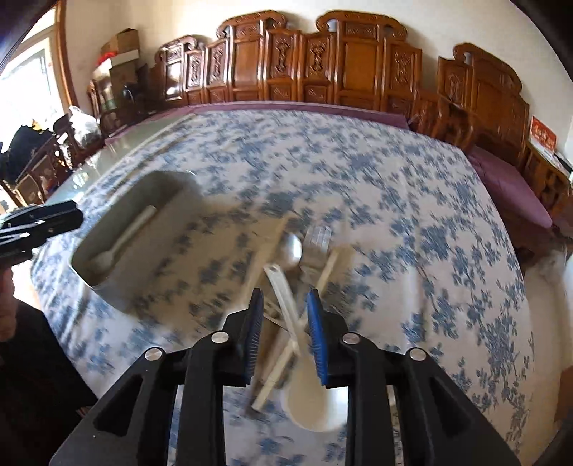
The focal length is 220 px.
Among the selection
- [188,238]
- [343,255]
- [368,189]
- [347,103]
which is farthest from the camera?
[347,103]

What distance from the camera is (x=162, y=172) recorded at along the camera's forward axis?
30.7cm

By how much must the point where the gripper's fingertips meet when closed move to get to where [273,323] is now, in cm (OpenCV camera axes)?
(-1.2, 4.1, 7.0)

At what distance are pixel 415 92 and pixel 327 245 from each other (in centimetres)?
120.2

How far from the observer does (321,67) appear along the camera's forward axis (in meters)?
0.96

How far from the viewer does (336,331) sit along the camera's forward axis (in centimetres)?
8.9

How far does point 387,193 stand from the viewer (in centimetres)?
32.3

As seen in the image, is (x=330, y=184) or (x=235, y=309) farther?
(x=330, y=184)

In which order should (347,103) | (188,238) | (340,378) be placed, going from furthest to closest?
(347,103) > (188,238) > (340,378)

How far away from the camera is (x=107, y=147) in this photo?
666 mm

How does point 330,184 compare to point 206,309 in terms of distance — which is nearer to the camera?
point 206,309

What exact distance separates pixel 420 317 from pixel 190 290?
0.820 ft

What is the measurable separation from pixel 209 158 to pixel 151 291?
0.31m

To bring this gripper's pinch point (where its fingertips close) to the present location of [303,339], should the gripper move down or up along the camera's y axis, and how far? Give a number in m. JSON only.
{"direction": "down", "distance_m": 0.048}

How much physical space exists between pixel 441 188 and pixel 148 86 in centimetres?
228.1

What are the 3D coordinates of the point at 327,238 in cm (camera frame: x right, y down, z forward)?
(5.2, -0.4, 26.6)

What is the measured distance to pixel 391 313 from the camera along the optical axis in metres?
0.20

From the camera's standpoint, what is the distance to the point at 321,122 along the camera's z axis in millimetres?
545

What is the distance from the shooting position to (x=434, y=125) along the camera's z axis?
0.57 m

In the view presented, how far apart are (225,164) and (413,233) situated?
35.1 centimetres

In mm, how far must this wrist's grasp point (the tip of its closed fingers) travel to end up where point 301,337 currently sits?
67

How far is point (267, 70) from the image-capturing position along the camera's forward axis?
106.4 cm

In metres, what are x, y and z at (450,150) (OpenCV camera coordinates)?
(0.479, -0.265, 0.466)

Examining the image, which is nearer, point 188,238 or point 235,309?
point 235,309

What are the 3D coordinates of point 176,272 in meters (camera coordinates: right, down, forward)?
(-0.131, 0.037, 0.241)

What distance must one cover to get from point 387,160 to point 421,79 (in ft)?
3.20

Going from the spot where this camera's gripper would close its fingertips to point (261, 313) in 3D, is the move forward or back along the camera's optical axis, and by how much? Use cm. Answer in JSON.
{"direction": "back", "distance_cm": 2.8}
